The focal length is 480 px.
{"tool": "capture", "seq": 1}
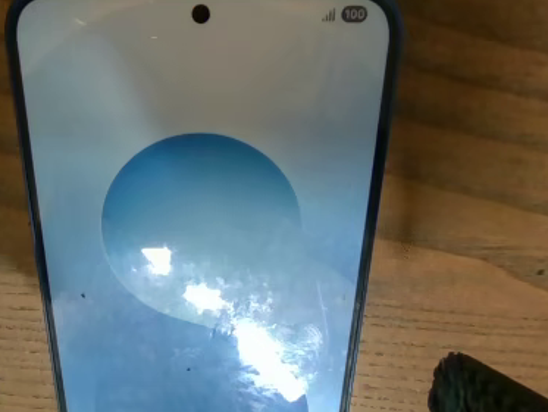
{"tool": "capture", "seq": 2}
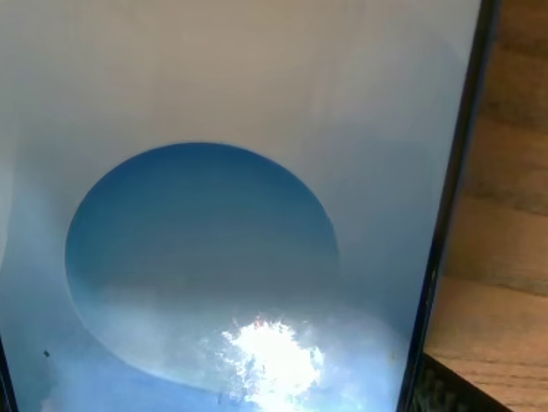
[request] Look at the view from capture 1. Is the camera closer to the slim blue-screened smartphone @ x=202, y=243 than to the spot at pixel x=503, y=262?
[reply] Yes.
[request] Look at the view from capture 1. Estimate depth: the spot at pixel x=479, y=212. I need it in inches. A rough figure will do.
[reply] 5
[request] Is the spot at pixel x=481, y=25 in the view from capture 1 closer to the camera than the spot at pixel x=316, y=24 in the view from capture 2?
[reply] No.
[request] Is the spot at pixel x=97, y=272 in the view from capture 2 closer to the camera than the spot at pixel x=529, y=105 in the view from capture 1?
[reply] Yes.
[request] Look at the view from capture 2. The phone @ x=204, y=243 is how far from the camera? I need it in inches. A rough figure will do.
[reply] 3
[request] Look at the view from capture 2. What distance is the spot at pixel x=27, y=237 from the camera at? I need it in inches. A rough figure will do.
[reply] 3
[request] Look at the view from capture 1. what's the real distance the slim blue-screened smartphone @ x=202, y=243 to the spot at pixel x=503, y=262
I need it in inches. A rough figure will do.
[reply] 3
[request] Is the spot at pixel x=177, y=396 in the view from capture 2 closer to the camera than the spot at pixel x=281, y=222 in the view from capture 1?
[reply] Yes.
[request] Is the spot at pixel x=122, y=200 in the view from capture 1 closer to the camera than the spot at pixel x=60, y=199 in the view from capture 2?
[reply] No.
